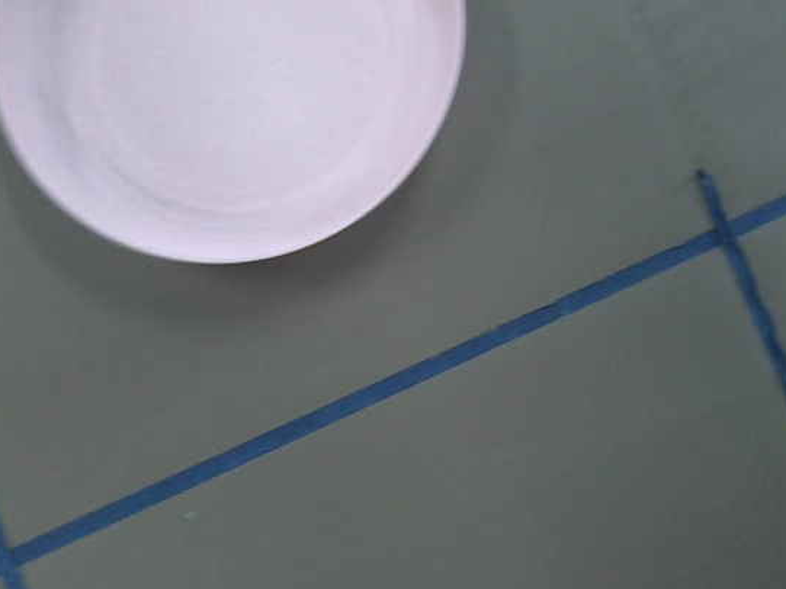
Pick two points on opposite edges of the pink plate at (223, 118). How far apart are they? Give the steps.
Actual size ≈ 21.9 cm
Edges: (3, 131), (438, 131)
Size in pixels = 438 - 3 = 435 px
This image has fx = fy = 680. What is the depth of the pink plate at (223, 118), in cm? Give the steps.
Depth = focal length * actual size / size in pixels = 680 * 21.9 / 435 = 34.2 cm
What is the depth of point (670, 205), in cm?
37.2
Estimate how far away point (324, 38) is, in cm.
36.1
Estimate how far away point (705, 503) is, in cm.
36.6
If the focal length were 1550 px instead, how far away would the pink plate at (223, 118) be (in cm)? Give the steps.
Depth = focal length * actual size / size in pixels = 1550 * 21.9 / 435 = 78.0 cm
